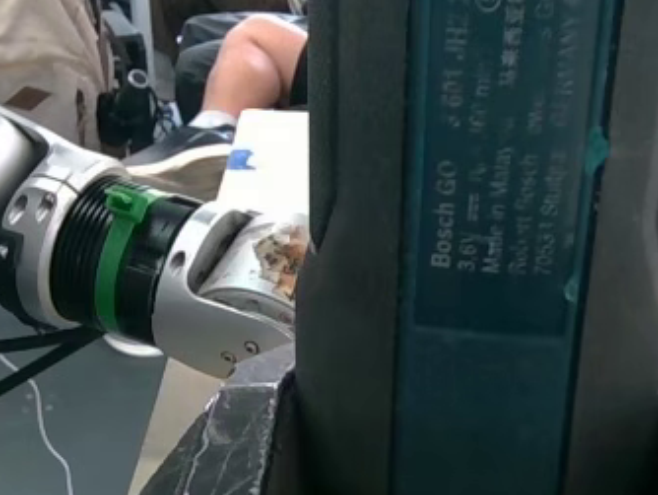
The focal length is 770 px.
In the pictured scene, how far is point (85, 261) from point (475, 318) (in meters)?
0.24

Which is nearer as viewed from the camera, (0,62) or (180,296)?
(180,296)

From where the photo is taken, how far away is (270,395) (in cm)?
7.7

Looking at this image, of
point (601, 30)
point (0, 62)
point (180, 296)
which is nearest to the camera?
point (601, 30)

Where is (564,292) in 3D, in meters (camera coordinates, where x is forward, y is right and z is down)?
(0.060, 0.019, 0.004)

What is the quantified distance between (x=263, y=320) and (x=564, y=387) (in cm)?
20.0

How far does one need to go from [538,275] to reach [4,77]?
1.22 meters

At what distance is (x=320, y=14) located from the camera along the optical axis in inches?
2.56

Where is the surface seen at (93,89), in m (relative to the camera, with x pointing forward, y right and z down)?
(1.231, -0.355, -0.239)

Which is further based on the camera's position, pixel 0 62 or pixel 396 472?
pixel 0 62

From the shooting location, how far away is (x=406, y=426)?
0.07 meters

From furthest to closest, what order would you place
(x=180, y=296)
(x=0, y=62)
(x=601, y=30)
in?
(x=0, y=62) > (x=180, y=296) > (x=601, y=30)

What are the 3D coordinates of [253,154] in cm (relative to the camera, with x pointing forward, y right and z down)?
(62.4, -5.9, -7.3)

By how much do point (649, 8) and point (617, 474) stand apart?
4.1 centimetres

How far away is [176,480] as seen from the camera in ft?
0.22

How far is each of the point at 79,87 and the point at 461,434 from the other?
1237 mm

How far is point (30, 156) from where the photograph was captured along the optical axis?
0.29 m

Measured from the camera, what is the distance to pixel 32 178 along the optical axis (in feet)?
0.96

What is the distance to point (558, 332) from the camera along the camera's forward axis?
0.202 ft

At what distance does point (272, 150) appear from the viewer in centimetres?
63.1

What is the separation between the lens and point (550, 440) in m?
0.07

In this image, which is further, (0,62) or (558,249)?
(0,62)
